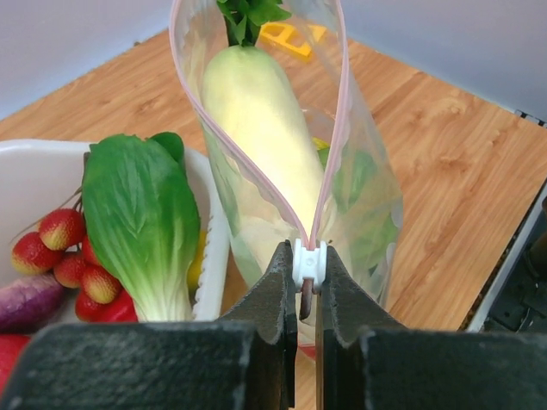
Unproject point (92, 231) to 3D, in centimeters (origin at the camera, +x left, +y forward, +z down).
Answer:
(15.5, 33.9, 2.3)

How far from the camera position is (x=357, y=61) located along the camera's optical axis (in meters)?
0.652

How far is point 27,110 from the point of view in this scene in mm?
636

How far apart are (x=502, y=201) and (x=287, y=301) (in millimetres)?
481

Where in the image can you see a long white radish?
[260,119]

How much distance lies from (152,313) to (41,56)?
0.526m

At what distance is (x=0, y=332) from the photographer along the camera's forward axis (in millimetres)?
377

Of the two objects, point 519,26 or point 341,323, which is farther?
point 519,26

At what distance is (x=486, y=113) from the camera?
558 mm

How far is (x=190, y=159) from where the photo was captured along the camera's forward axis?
350 millimetres

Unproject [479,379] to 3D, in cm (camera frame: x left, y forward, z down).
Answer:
(-1.8, 3.0, 1.5)

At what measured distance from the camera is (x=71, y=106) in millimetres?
636

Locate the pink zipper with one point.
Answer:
(337, 128)

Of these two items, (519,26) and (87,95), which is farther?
(87,95)

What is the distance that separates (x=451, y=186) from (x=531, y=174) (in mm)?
121

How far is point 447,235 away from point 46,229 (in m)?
0.431

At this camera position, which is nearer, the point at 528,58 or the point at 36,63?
the point at 528,58

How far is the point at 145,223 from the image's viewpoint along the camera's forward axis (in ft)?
1.060

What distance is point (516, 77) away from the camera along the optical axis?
23.18 inches
